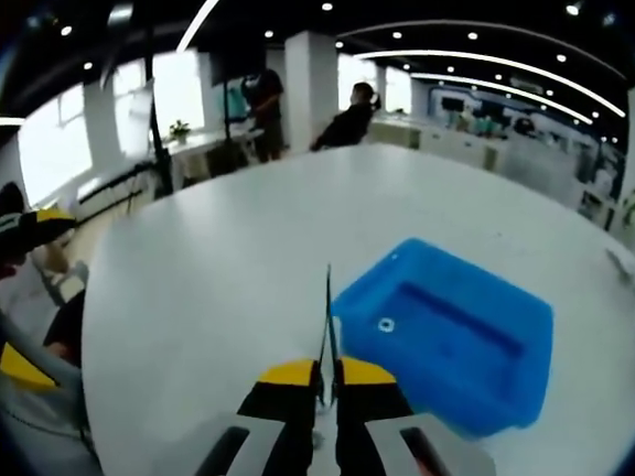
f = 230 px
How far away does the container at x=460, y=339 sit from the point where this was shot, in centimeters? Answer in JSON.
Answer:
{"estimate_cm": 17.2}
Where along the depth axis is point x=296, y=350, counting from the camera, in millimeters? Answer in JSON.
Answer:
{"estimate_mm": 184}
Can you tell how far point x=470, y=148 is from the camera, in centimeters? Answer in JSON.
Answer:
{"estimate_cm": 195.8}
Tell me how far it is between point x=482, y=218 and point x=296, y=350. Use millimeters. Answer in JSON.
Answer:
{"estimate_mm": 414}
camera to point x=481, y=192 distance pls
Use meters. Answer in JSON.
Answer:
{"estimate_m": 0.501}
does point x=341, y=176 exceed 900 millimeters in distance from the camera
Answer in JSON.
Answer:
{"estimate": false}
